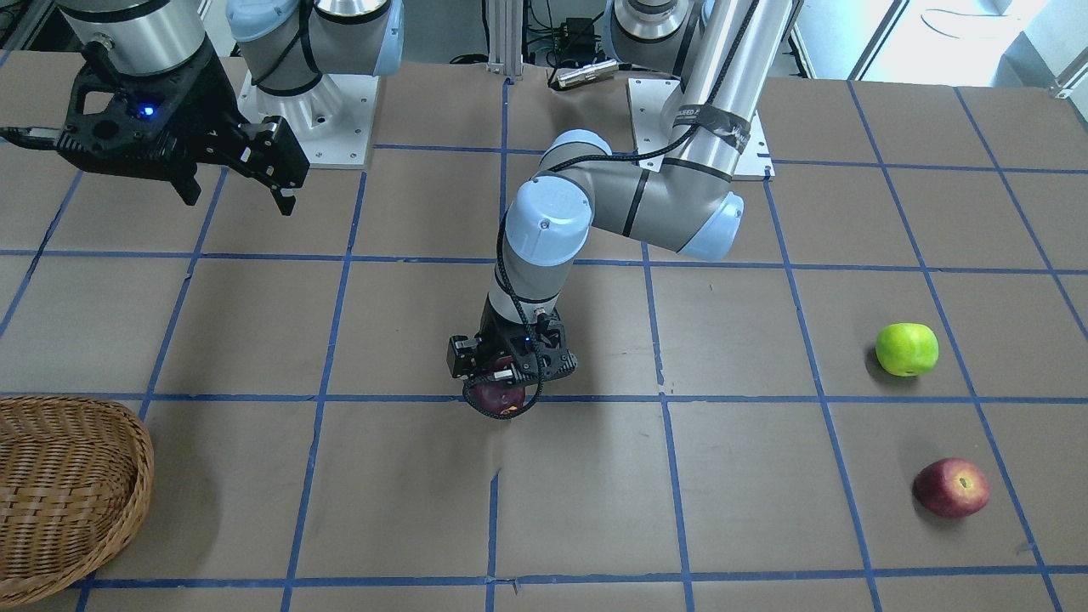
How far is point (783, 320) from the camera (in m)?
0.941
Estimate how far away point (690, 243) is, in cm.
61.4
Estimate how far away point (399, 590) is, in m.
0.721
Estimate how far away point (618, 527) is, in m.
0.771
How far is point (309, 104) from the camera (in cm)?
102.8
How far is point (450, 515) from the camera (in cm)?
76.9
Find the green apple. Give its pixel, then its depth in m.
(906, 350), 0.846 m
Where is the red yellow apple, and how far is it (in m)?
(953, 488), 0.759 m
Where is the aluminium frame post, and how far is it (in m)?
(506, 18), 1.090 m
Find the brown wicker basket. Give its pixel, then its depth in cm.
(76, 472), 75.7 cm
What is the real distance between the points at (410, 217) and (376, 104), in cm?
27.9
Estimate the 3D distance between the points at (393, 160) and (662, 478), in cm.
71.0
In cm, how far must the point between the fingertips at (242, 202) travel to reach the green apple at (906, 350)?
86.7
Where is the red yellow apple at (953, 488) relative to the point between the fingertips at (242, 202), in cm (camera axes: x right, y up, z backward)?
81.3, -33.1, -19.1
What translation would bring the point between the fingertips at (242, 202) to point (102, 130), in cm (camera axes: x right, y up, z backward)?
-0.2, 1.6, 17.7
